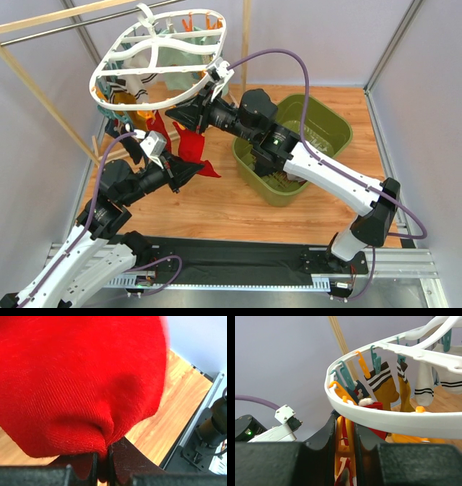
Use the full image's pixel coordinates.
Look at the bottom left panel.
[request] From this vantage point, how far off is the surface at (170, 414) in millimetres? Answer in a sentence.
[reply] The z-distance from the camera to the surface at (170, 414) is 627 millimetres.
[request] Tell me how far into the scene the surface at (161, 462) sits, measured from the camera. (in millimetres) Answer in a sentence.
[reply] The depth of the surface at (161, 462) is 535 millimetres.
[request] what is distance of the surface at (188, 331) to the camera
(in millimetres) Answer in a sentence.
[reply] The surface at (188, 331) appears at a camera distance of 808 millimetres.
